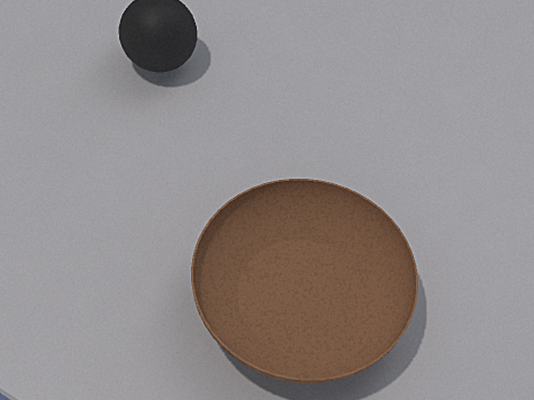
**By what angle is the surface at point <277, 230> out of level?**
Approximately 28 deg.

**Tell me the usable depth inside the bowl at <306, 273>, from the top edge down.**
Approximately 31mm.

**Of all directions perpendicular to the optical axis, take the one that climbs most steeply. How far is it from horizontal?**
Approximately 33 deg.

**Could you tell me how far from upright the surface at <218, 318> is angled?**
Approximately 53 deg.

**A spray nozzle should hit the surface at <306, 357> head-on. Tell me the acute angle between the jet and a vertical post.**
Approximately 24 deg.

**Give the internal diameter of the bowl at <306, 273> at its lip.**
Approximately 140mm.

